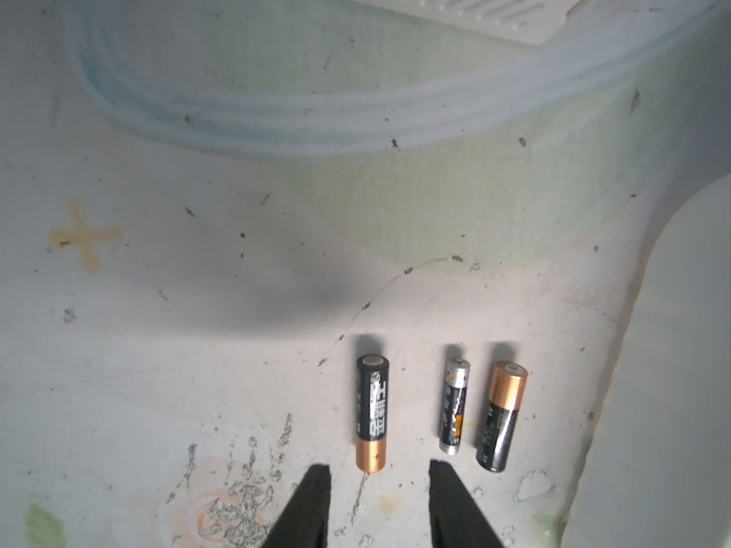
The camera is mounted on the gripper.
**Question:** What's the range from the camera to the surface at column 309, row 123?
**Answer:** 11.6 centimeters.

